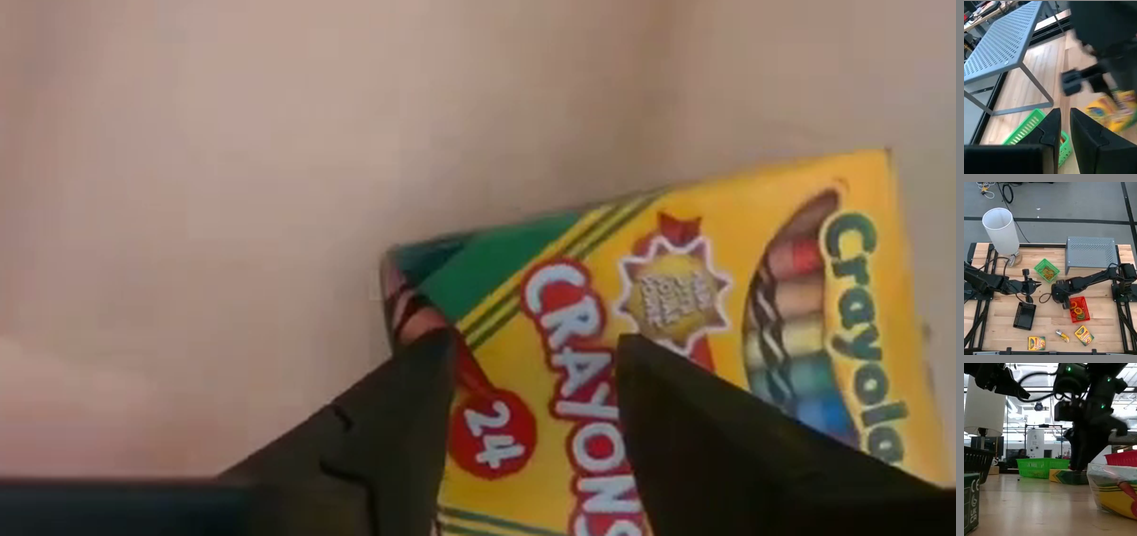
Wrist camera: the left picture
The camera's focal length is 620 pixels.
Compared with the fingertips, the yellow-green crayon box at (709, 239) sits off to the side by 2.9 cm right.
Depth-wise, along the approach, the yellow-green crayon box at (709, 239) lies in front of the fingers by 0.9 cm.
